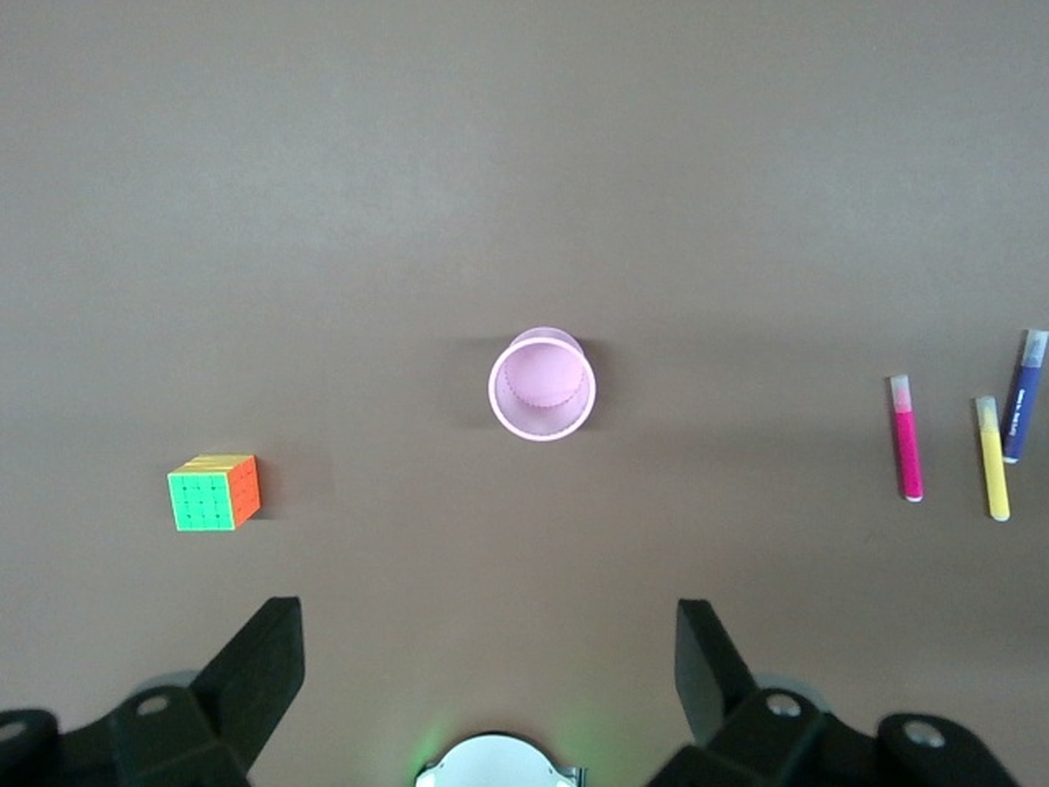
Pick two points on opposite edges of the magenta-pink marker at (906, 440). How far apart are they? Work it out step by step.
Real size ≈ 13.0 cm
Opposite edges: (899, 375), (914, 501)
Apparent size = sqrt((914 - 899)^2 + (501 - 375)^2) = 127 px
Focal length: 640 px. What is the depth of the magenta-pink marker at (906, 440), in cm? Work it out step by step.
Distance = focal length * real size / apparent size = 640 * 13.0 / 127 = 65.5 cm
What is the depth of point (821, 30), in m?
0.552
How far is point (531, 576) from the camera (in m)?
0.687
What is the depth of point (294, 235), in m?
0.614
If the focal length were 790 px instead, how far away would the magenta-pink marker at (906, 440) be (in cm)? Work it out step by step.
Distance = focal length * real size / apparent size = 790 * 13.0 / 127 = 80.9 cm
